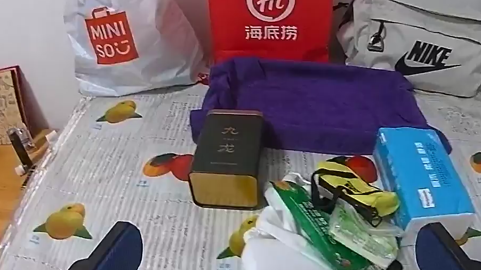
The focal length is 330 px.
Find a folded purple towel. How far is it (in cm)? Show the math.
Location: (312, 103)
Edge pixels: (204, 97), (424, 116)
Apparent size = √((424 − 204)² + (116 − 97)²) = 221 px
Physical size ≈ 35.6 cm
Depth = focal length × physical size ÷ apparent size = 330 × 35.6 ÷ 221 = 53.2 cm
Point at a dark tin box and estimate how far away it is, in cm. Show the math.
Location: (227, 161)
Edge pixels: (193, 158), (260, 161)
Apparent size = √((260 − 193)² + (161 − 158)²) = 67 px
Physical size ≈ 7.7 cm
Depth = focal length × physical size ÷ apparent size = 330 × 7.7 ÷ 67 = 37.9 cm
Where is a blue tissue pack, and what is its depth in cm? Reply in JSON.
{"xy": [424, 182], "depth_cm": 34.8}
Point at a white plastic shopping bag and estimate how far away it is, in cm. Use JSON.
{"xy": [120, 17], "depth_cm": 45.4}
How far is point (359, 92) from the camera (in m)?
0.594
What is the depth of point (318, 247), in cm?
29.5
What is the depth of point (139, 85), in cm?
55.2
